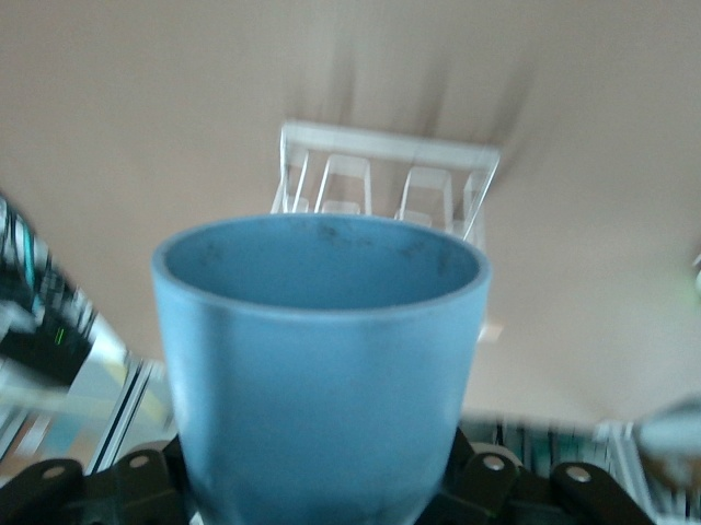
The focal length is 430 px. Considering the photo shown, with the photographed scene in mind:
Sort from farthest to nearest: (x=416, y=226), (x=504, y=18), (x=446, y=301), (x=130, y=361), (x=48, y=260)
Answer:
(x=130, y=361) → (x=48, y=260) → (x=504, y=18) → (x=416, y=226) → (x=446, y=301)

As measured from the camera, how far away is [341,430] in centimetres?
9.2

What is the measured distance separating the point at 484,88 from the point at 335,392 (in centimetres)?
37.1

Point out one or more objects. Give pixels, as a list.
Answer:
- white wire cup holder (382,182)

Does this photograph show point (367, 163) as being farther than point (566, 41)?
Yes

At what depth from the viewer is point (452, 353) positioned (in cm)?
9.5

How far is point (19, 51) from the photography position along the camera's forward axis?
0.410m

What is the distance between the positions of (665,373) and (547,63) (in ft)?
2.218

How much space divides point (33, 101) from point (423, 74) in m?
0.415

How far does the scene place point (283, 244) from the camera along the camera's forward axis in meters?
0.151

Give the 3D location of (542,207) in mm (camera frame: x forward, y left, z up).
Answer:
(486, -217, 69)

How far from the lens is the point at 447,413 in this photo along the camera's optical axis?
0.105 metres

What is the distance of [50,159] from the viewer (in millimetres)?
520

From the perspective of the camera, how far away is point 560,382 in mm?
842

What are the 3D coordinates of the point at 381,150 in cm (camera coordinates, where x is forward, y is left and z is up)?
(44.9, -2.9, 12.4)

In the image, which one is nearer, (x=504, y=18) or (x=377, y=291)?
(x=377, y=291)

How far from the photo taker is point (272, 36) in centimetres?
36.9

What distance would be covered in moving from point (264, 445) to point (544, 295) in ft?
1.989
